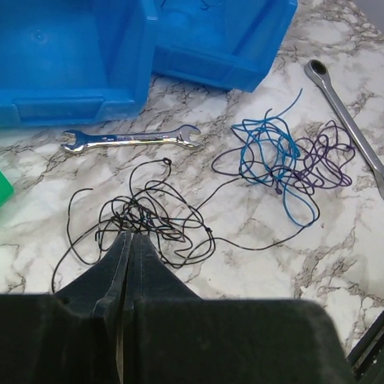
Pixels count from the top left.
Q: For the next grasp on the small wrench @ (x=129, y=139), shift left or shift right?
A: left
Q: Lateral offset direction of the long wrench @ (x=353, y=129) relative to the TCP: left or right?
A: right
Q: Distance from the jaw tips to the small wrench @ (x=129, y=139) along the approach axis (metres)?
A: 0.178
